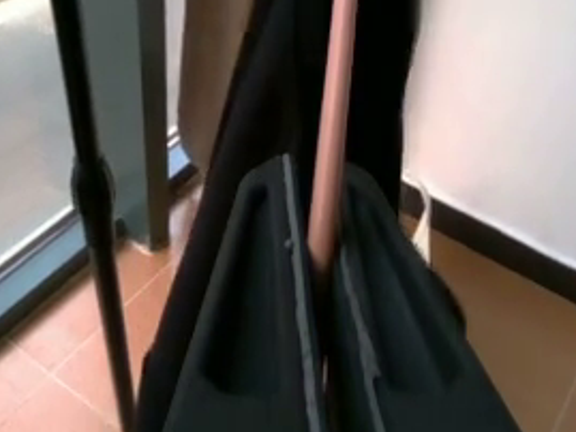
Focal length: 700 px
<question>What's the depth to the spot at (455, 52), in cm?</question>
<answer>135.6 centimeters</answer>
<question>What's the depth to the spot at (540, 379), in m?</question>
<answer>1.453 meters</answer>
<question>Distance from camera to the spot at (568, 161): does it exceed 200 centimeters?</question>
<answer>No</answer>
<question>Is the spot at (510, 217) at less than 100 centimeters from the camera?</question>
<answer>No</answer>
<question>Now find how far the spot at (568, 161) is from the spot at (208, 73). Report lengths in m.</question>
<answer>0.736 meters</answer>
